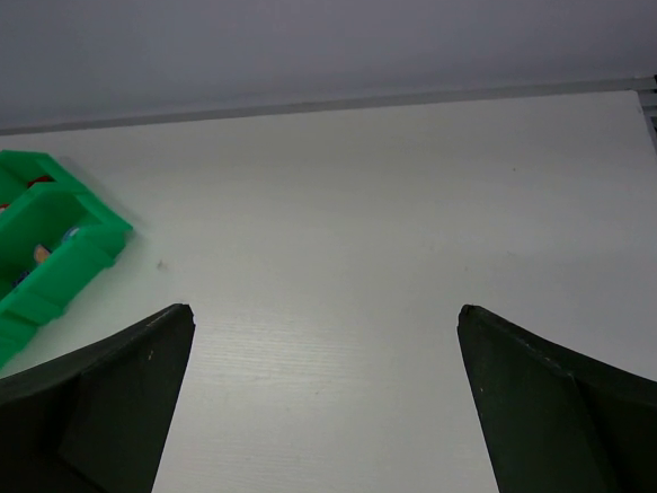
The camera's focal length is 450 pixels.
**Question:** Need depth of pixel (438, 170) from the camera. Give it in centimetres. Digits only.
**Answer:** 57.5

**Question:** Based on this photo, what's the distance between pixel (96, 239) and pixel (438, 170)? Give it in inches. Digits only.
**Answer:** 17.6

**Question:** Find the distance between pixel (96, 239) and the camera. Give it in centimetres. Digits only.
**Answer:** 55.7

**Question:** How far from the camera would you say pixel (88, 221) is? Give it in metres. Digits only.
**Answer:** 0.637

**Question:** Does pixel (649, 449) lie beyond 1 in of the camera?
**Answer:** Yes

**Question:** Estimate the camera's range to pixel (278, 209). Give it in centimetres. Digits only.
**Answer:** 59.3

